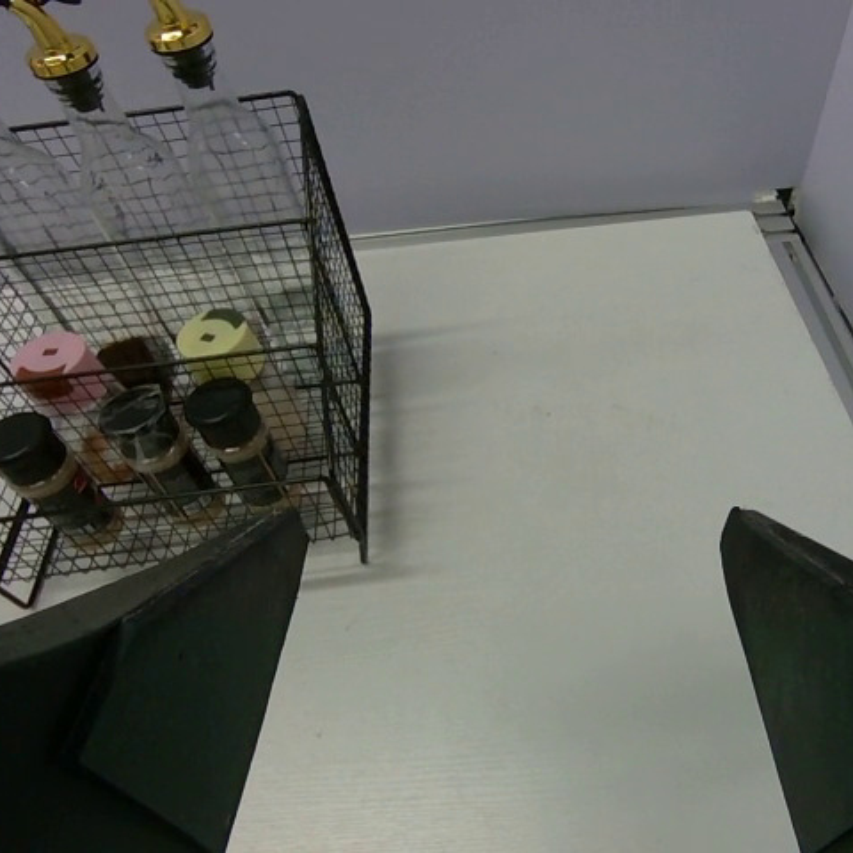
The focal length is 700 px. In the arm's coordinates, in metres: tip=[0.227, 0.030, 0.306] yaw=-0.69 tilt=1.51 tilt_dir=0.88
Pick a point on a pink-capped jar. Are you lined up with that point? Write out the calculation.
Pink-capped jar: at (55, 363)
Where the gripper would land if lowered straight down: (552, 795)
Gap right in the picture: about -0.306 m
Gap up in the picture: about 0.227 m
Picture right, in the arm's axes = (cos(yaw), sin(yaw)) = (cos(-0.69), sin(-0.69)) = (0.771, -0.637)
Picture up, in the arm's axes = (-sin(yaw), cos(yaw)) = (0.637, 0.771)
Move = gap right * picture right + gap up * picture up = -0.306 * (0.771, -0.637) + 0.227 * (0.637, 0.771) = (-0.091, 0.370) m
New position = tip + move = (0.227, 0.030) + (-0.091, 0.370) = (0.136, 0.400) m
Length of the move = sqrt((-0.091)^2 + 0.370^2) = 0.381 m
Lined up (within 0.02 m)? 0.381 >= 0.02, so no
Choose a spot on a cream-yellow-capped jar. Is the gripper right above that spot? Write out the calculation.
Cream-yellow-capped jar: at (221, 342)
Where the gripper would land if lowered straight down: (552, 795)
Gap right in the picture: about -0.200 m
Gap up in the picture: about 0.241 m
Picture right, in the arm's axes = (cos(yaw), sin(yaw)) = (cos(-0.69), sin(-0.69)) = (0.771, -0.637)
Picture up, in the arm's axes = (-sin(yaw), cos(yaw)) = (0.637, 0.771)
Move = gap right * picture right + gap up * picture up = -0.200 * (0.771, -0.637) + 0.241 * (0.637, 0.771) = (-0.001, 0.313) m
New position = tip + move = (0.227, 0.030) + (-0.001, 0.313) = (0.226, 0.343) m
Length of the move = sqrt((-0.001)^2 + 0.313^2) = 0.313 m
Lined up (within 0.02 m)? 0.313 >= 0.02, so no
